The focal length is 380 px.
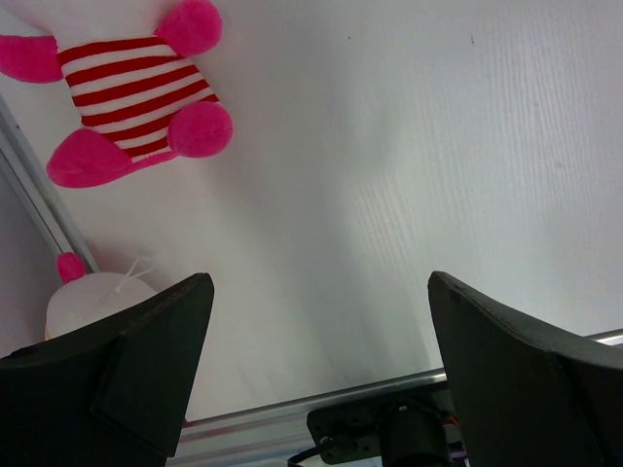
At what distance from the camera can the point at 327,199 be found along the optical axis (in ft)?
1.02

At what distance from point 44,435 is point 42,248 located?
382 mm

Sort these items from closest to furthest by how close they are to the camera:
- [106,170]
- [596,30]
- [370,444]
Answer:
[106,170] → [596,30] → [370,444]

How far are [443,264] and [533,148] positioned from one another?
0.11m

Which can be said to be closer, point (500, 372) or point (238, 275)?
point (500, 372)

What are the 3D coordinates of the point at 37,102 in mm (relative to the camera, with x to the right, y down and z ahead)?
(-218, -103, 294)

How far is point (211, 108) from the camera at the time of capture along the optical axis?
0.24 metres

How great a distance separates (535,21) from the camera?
0.26 meters

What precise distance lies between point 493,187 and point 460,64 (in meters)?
0.10

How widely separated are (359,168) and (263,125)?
8.2 cm

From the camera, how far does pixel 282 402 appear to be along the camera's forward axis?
15.33 inches

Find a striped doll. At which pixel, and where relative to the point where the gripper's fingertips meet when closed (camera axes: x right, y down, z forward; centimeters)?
[128, 98], offset (-11.5, -10.1, 7.8)

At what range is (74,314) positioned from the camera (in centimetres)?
28.1

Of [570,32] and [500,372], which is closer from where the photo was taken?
[500,372]

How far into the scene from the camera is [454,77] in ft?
0.89

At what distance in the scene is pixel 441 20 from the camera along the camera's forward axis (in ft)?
0.85

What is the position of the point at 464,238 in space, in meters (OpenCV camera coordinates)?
(0.124, 0.004, 0.316)

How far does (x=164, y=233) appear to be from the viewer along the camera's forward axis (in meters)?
0.33
